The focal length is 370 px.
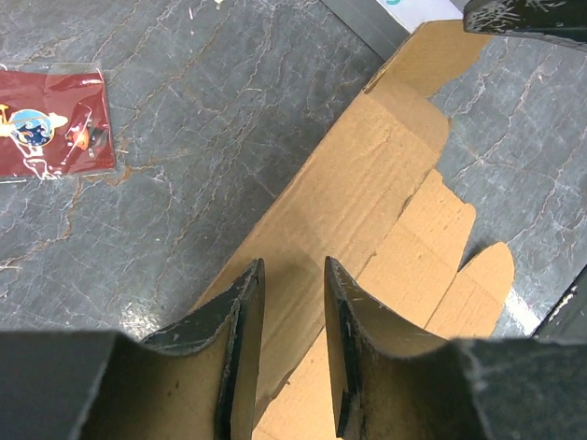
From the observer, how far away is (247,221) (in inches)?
9.60

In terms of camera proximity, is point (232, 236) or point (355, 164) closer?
point (355, 164)

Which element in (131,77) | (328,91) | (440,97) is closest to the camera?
(131,77)

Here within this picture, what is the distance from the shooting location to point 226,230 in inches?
9.45

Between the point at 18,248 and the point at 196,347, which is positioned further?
the point at 18,248

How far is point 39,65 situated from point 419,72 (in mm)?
220

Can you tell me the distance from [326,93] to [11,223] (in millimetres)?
214

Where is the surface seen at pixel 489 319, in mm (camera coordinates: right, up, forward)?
(153, -77, 280)

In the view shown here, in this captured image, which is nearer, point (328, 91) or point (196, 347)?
point (196, 347)

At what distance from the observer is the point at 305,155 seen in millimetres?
257

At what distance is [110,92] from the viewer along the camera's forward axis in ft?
0.747

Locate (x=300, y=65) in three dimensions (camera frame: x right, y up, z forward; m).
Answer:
(0.005, 0.110, 0.261)

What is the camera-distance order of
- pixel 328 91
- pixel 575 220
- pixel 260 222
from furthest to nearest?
1. pixel 575 220
2. pixel 328 91
3. pixel 260 222

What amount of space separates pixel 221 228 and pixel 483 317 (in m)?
0.210

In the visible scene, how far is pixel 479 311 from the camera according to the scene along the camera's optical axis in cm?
27.8

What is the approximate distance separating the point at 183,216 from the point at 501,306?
25.1cm

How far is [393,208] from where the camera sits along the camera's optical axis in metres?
0.169

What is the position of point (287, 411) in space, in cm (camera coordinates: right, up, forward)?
(-0.4, -12.4, 23.6)

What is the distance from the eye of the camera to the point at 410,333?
0.076 meters

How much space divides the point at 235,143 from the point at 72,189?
0.103 metres

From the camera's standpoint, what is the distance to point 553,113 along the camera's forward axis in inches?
12.54

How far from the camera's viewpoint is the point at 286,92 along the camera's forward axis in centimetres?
25.7

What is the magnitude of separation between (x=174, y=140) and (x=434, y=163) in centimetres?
15.8
